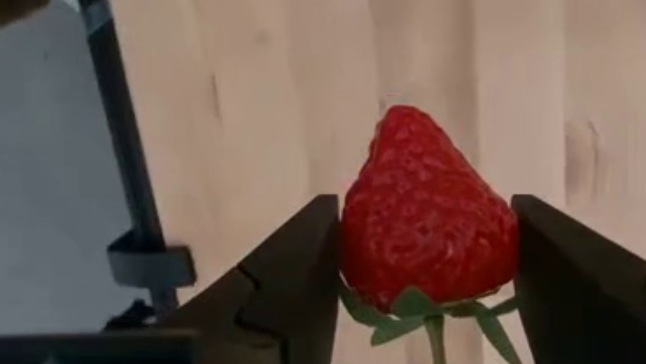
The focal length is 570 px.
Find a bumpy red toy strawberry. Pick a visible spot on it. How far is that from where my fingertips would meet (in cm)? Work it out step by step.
Where the fingertips would meet: at (438, 219), depth ≈ 10.9 cm
Bumpy red toy strawberry: at (428, 223), depth ≈ 8.6 cm
Ahead = object depth − fingertip depth = 8.6 − 10.9 = -2.3 cm
Right of the fingertips ≈ -0.4 cm
Down from the fingertips ≈ -0.3 cm
Distance = √(ahead² + right² + down²) = √((-2.3)² + (-0.4)² + (-0.3)²) = 2.4 cm
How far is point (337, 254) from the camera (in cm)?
9.3
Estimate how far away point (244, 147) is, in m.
0.322
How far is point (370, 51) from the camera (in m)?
0.289
